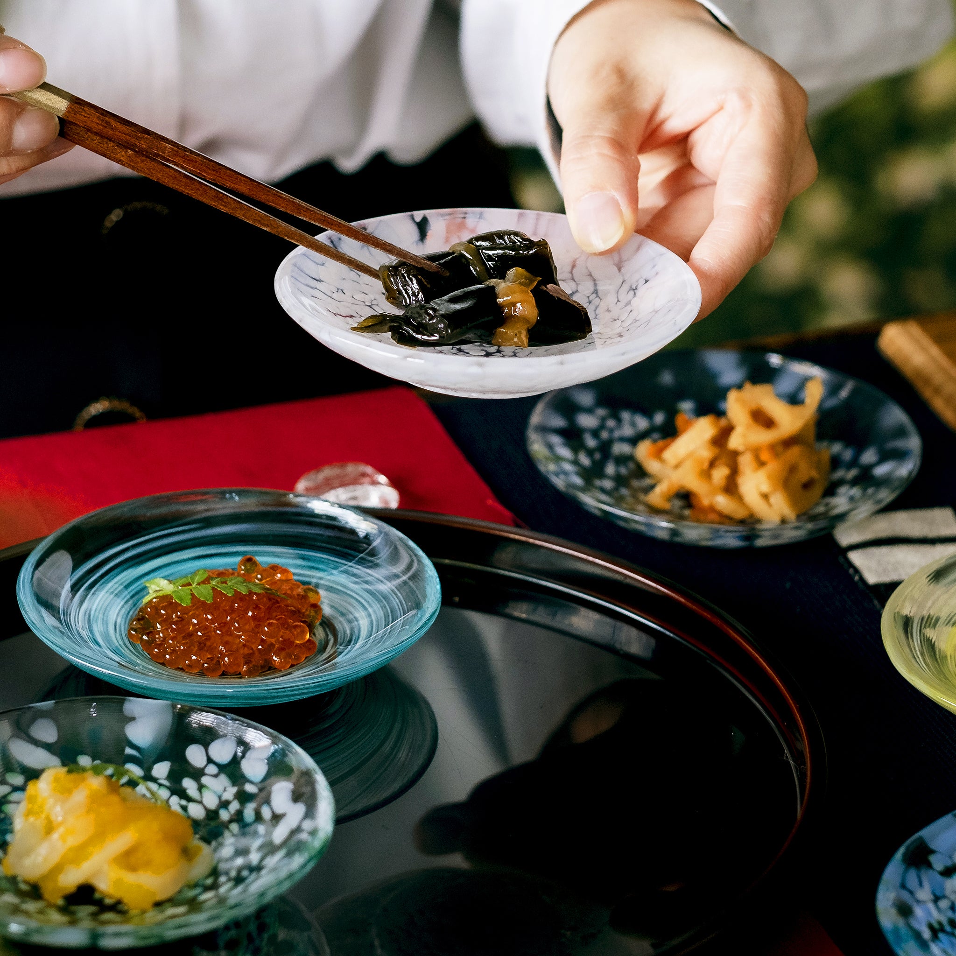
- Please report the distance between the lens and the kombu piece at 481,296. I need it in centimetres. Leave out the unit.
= 44.6
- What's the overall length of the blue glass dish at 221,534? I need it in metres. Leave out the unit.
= 0.114
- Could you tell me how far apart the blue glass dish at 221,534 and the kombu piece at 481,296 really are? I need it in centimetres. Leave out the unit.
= 10.0
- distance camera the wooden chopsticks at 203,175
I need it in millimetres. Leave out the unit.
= 425
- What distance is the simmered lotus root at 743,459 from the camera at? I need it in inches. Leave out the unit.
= 20.9
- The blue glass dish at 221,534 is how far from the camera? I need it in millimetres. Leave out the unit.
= 464
